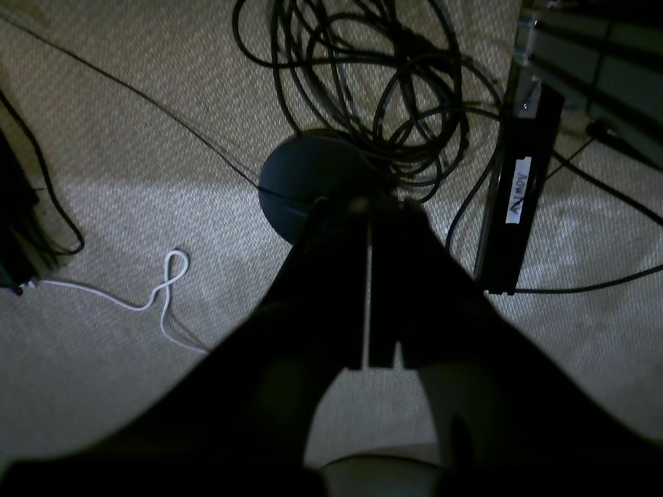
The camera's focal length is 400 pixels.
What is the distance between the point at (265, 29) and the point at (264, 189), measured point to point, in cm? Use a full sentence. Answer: The distance of the point at (265, 29) from the point at (264, 189) is about 12.3cm.
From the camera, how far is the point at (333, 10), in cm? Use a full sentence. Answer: The z-distance from the camera to the point at (333, 10) is 27.6cm.
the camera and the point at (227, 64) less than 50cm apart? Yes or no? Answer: Yes.
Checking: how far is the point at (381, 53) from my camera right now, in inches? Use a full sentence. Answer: From the viewpoint of this photo, the point at (381, 53) is 11.1in away.
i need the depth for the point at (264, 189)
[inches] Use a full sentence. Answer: The distance between the lens and the point at (264, 189) is 13.9in.
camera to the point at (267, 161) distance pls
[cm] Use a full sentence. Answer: From where the picture was taken, the point at (267, 161) is about 34.0cm away.
